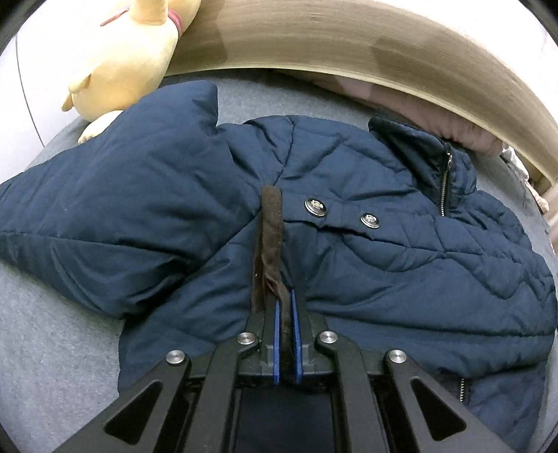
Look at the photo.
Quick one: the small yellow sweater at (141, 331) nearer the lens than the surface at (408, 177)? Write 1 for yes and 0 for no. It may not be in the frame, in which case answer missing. missing
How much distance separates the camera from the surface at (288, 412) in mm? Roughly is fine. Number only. 86
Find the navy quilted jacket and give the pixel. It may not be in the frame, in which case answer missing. (392, 263)
